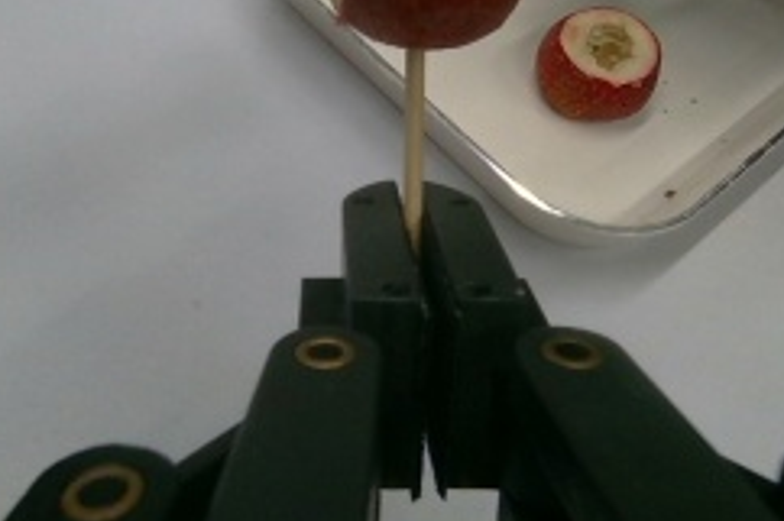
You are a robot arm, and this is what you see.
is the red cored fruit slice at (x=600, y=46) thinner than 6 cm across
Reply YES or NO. YES.
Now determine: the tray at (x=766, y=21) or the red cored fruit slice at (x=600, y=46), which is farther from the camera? The tray.
